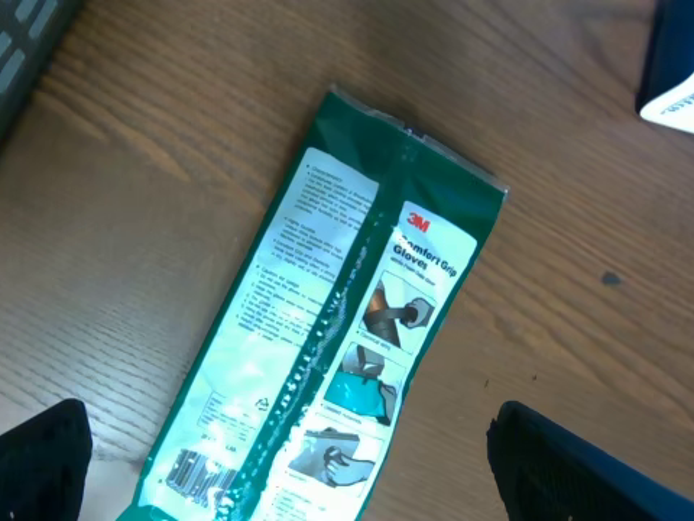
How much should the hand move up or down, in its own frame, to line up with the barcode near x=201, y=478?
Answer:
The gripper's vertical error to the barcode near x=201, y=478, expressed in its own frame, is 16.8 centimetres down.
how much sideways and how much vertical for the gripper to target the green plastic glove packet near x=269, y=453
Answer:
1.0 centimetres left and 15.5 centimetres down should do it.
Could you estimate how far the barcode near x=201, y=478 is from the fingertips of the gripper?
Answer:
21.5 centimetres away.
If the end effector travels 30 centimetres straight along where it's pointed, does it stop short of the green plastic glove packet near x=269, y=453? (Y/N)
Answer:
N
